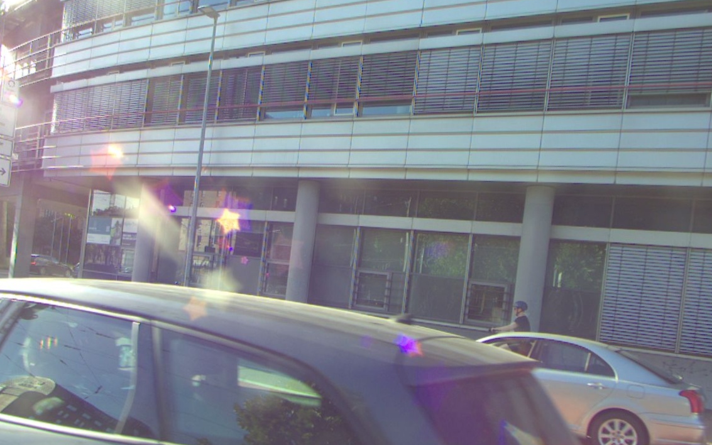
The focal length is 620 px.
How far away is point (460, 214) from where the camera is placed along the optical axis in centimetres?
1594

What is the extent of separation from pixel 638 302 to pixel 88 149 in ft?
55.9

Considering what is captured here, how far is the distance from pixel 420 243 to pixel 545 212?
3.37 m

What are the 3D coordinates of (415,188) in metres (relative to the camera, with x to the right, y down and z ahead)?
(1.46, -0.81, 16.23)

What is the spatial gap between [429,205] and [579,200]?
3475 mm

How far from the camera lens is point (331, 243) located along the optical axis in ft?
57.5

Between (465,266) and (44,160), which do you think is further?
(44,160)

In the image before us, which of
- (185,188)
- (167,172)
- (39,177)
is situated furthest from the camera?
(39,177)

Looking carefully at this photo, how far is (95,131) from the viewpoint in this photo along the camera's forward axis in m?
20.8

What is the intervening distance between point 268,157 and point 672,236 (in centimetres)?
973

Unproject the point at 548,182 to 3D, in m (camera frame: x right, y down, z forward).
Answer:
(4.06, -0.78, 14.00)

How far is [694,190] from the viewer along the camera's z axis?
44.6 feet

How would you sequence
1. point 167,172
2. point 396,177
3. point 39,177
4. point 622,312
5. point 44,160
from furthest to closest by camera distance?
point 39,177, point 44,160, point 167,172, point 396,177, point 622,312

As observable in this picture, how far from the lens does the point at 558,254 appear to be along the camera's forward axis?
1506 centimetres

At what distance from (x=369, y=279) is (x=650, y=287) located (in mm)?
6598

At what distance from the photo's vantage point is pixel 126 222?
22.5m

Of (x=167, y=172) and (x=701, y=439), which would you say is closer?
(x=701, y=439)

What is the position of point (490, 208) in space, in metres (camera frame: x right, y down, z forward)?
(3.21, -0.28, 15.65)

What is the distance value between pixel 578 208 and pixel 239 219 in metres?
9.30

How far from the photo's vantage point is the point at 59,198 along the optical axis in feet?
88.7

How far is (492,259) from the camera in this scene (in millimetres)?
15643

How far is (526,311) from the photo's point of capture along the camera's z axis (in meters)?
12.5
